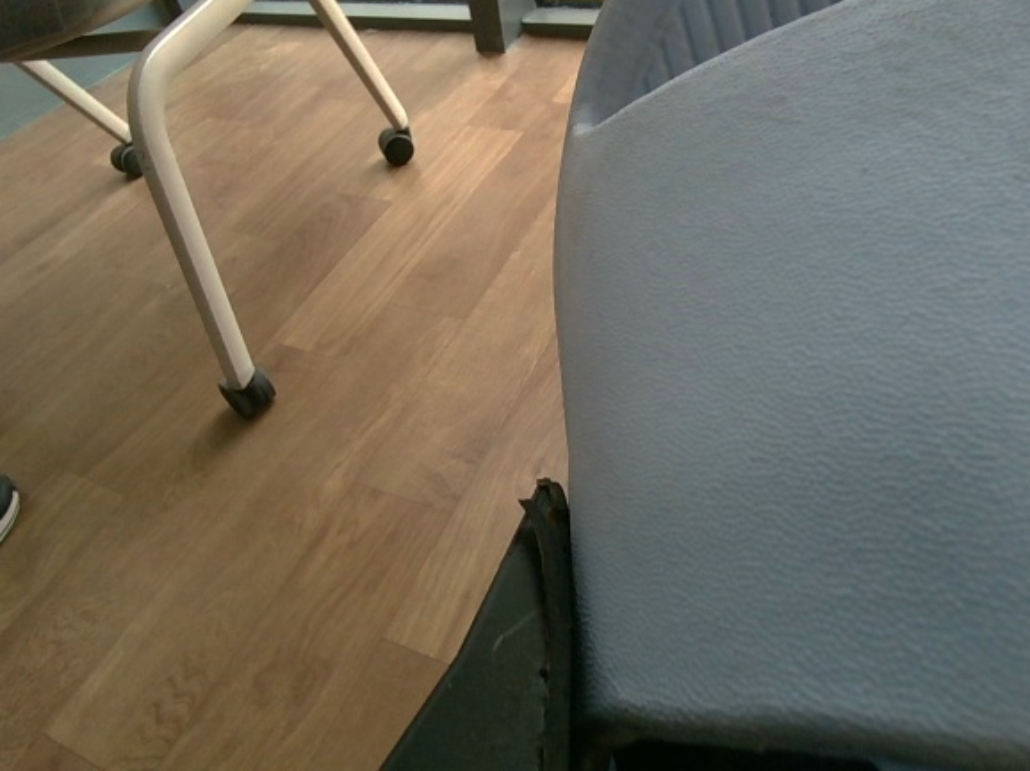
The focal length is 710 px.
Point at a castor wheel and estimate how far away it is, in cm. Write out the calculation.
Pixel: (250, 401)
Edges: (232, 405), (266, 379)
Apparent size = √((266 − 232)² + (405 − 379)²) = 43 px
True size ≈ 4.4 cm
Depth = focal length × true size ÷ apparent size = 710 × 4.4 ÷ 43 = 72.7 cm
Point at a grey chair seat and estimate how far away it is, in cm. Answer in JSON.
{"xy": [16, 0], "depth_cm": 52.8}
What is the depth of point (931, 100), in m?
0.062
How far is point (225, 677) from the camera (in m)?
0.580
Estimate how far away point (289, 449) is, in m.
0.742
